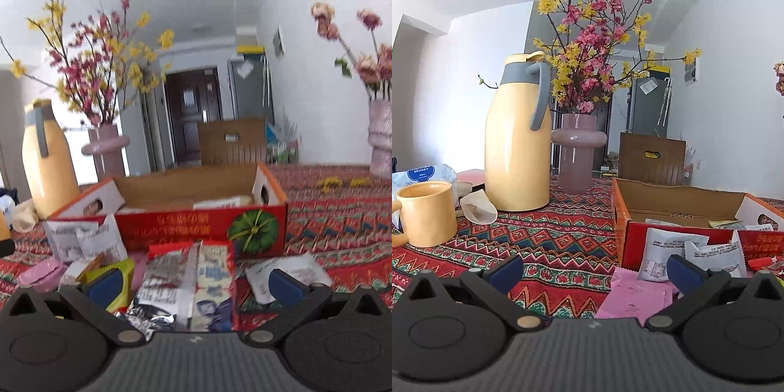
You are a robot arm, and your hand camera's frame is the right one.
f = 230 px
Which object has the greater depth, the cardboard box located at [776, 241] or the spot at pixel [574, 125]? Tell me briefly.
Answer: My answer is the spot at pixel [574, 125].
Which object has the greater depth, the spot at pixel [464, 153] or the pink packet located at [634, 296]? Tell me briefly.
Answer: My answer is the spot at pixel [464, 153].
Which object has the greater depth, the spot at pixel [650, 28] or the spot at pixel [493, 27]? Tell me briefly.
Answer: My answer is the spot at pixel [650, 28].
